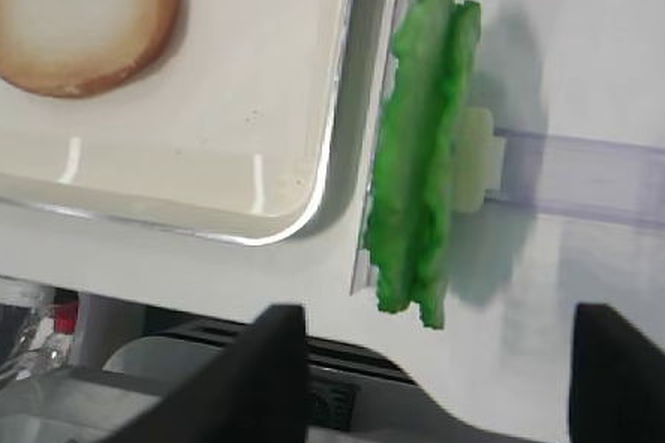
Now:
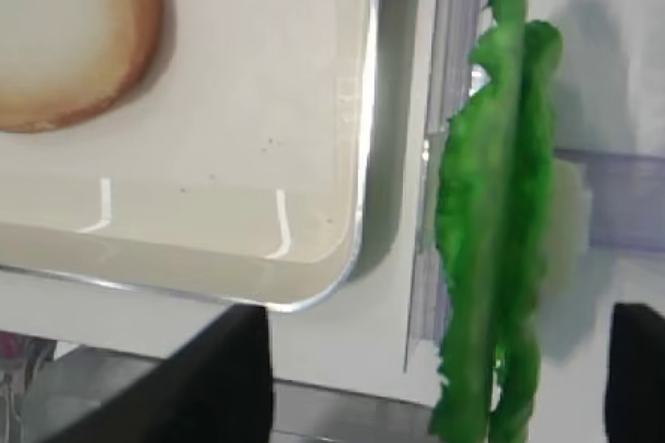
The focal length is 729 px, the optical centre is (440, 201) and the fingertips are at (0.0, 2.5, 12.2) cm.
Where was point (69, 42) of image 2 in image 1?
[102, 22]
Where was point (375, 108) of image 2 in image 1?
[340, 84]
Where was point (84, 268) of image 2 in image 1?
[81, 207]
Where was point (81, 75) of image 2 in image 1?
[108, 48]
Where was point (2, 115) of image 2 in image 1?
[37, 80]
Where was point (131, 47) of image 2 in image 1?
[151, 28]
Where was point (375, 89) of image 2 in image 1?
[342, 67]
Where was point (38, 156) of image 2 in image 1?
[59, 121]
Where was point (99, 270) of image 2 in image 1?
[97, 209]
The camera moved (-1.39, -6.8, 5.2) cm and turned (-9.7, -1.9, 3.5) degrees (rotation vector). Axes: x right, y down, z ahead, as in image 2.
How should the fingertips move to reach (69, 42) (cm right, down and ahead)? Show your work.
In image 1: (102, 22)
Lens distortion: small
Without the rotation = (102, 22) rotated by (9.7, 1.9, -3.5) degrees = (99, -90)
Disparity in y = -90 - 42 = -132 px
Pixels from centre = -90 - 201 = -291 px
Depth = (focal length * move down - pixels from centre * move ahead) / disparity = (729 * (-6.8) - (-291) * 5.2) / (-132) = (-4957.2 - (-1513.2)) / (-132) = -3444 / (-132) = 26.1 cm
Right of the camera ~ -13.1 cm
Down from the camera ~ -5.6 cm
From the fingertips = (right, down, depth) - fingertips = (-13.1, -5.6, 26.1) - (0.0, 2.5, 12.2) = (-13.1, -8.1, 13.9) cm
Would the fingertips close on that exact spot? no
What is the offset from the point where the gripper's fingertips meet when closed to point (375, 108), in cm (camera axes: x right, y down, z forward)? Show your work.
In image 1: (340, 84)
Lens distortion: small
Without the rotation = (340, 84) rotated by (9.7, 1.9, -3.5) degrees = (350, -41)
Disparity in y = -41 - 108 = -149 px
Pixels from centre = -41 - 201 = -242 px
Depth = (focal length * move down - pixels from centre * move ahead) / disparity = (729 * (-6.8) - (-242) * 5.2) / (-149) = (-4957.2 - (-1258.4)) / (-149) = -3698.8 / (-149) = 24.8 cm
Right of the camera = (x - centre x) * depth / focal length = (375 - 440) * 24.8 / 729 = -2.2 cm
Down from the camera = (y - centre y) * depth / focal length = (108 - 201) * 24.8 / 729 = -3.2 cm
From the fingertips = (right, down, depth) - fingertips = (-2.2, -3.2, 24.8) - (0.0, 2.5, 12.2) = (-2.2, -5.7, 12.6) cm
Would the fingertips close on that exact spot? no
